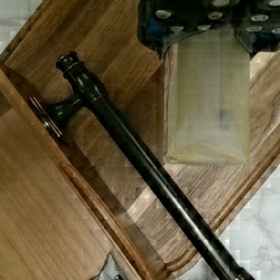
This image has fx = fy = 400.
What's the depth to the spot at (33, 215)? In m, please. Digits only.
0.434
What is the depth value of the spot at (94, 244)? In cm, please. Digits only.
42.8
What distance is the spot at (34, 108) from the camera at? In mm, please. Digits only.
359
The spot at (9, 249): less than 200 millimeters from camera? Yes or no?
No
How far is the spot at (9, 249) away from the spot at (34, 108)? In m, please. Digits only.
0.171
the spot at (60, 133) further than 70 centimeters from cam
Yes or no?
No
